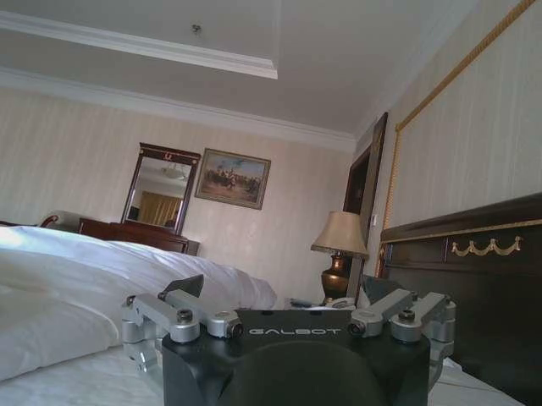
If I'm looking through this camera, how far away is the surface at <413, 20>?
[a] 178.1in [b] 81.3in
b
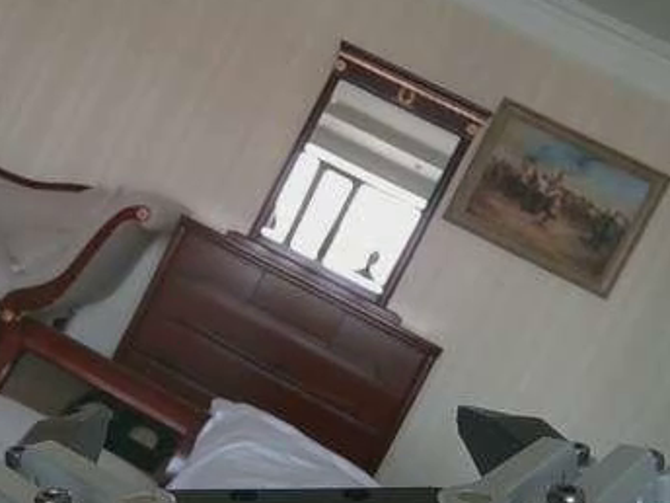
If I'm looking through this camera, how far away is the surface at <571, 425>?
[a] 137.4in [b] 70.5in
a
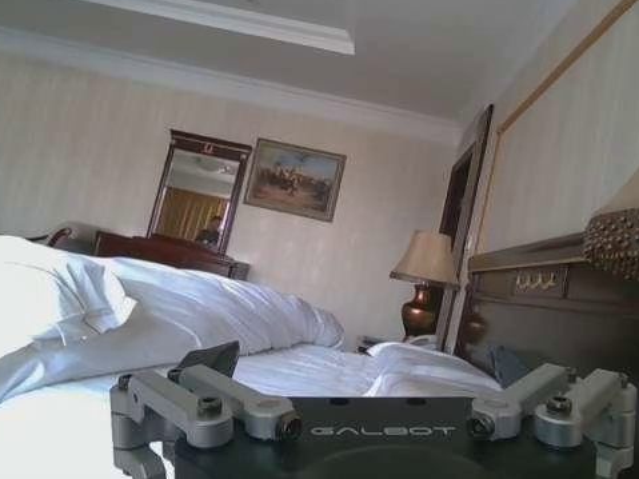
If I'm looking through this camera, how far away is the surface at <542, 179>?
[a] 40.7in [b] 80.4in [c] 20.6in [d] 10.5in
b
